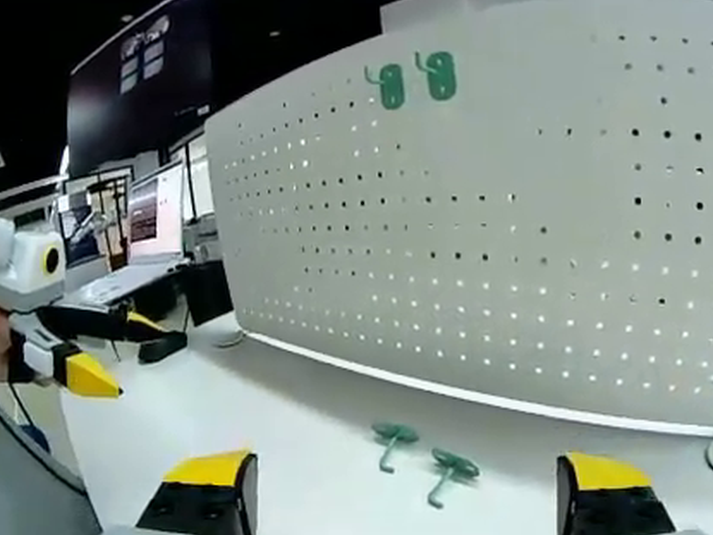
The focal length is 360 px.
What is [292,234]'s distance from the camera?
1.496 feet

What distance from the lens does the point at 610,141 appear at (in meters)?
0.207

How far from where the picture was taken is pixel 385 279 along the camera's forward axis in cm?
37.8

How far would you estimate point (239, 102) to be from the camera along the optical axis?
0.466 m

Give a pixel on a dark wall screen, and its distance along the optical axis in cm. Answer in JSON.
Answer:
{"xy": [140, 73], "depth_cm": 67.3}

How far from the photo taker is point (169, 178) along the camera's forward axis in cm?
81.7

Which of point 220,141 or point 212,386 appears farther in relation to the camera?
point 220,141

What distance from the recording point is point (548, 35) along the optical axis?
211 mm

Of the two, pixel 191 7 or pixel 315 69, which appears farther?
pixel 191 7

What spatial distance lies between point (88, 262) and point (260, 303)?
4480 mm

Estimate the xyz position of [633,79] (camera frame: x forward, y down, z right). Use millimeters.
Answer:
(181, -142, 194)

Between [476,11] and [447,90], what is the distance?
80 mm

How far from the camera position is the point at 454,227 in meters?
0.312

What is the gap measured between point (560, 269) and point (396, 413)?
0.213m

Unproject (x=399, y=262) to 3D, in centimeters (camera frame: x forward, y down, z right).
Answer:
(36.1, -0.5, 4.3)

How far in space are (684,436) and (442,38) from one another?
422 mm

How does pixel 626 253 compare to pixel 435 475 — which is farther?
pixel 435 475

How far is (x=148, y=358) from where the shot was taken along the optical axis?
54.4 cm
